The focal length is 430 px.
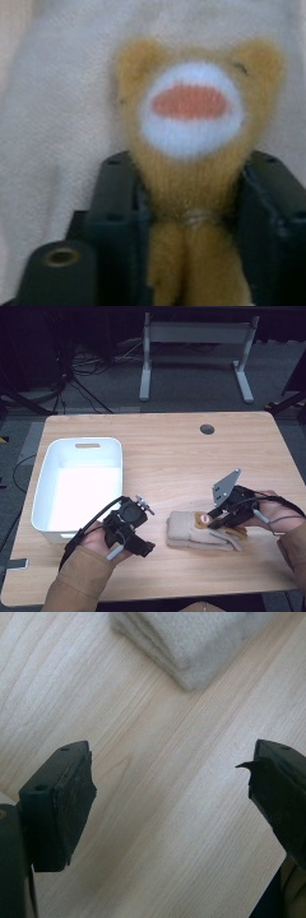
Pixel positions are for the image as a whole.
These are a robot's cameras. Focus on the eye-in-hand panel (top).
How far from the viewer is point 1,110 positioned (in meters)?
0.15

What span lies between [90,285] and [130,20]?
0.10m

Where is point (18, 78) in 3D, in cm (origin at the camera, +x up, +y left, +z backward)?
(2.5, 4.5, -14.4)

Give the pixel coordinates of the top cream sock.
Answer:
(58, 155)

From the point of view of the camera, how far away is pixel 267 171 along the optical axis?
93mm

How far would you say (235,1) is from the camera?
0.14 metres

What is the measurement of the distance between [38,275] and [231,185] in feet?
0.17

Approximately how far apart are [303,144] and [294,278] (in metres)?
0.08

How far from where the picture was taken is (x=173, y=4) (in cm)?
13.9

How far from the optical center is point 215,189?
99 mm

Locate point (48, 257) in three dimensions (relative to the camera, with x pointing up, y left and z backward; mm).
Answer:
(-17, 17, -69)

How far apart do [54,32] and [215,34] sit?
5.1cm

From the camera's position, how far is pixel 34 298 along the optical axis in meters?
0.06

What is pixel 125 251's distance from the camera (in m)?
0.07

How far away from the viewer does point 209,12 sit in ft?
0.46
